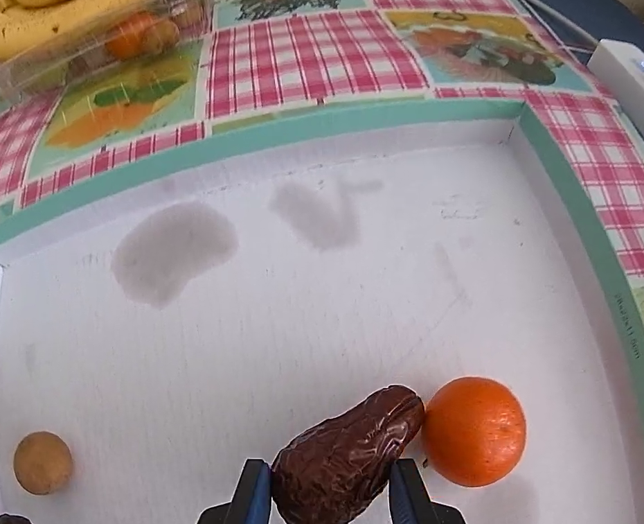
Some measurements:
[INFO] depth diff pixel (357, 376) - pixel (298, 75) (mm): -81
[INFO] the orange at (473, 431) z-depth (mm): 116
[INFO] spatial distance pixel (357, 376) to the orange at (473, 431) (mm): 52
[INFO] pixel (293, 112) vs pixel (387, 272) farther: pixel (293, 112)
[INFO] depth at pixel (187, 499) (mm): 135
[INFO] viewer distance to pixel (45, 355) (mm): 167
